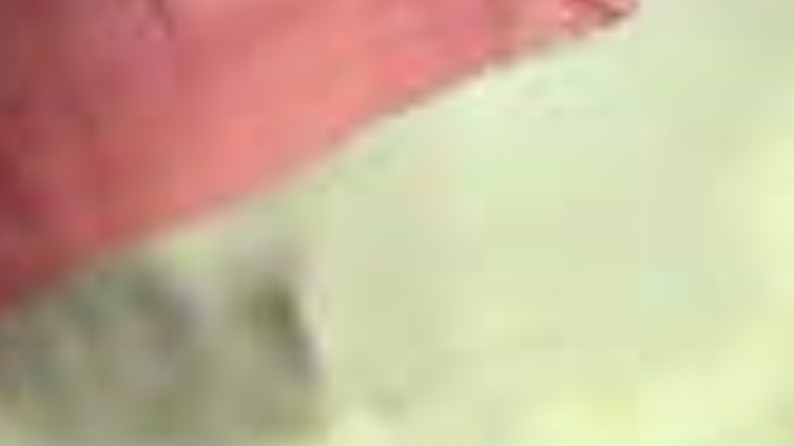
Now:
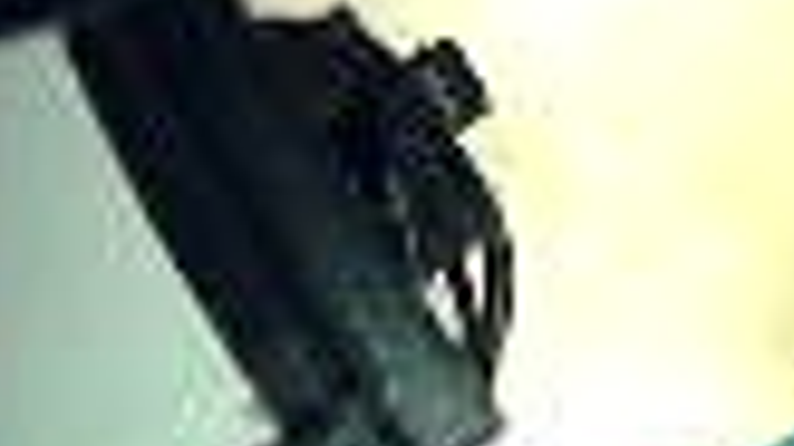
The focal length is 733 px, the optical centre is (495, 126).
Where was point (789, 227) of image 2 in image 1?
[786, 287]
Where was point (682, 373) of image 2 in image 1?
out of view
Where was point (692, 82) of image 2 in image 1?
[667, 133]
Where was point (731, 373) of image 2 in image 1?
out of view
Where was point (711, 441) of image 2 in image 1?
out of view
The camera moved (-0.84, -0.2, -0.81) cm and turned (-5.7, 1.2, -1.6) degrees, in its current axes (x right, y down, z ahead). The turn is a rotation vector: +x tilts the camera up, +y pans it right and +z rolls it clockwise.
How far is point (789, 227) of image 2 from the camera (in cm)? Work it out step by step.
Match in image 1: (786, 287)
Lens distortion: too large to triangulate
Estimated depth ≈ 13.7 cm
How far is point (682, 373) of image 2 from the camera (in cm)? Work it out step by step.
Match in image 1: out of view, so can't triangulate
Estimated depth ≈ 14.2 cm
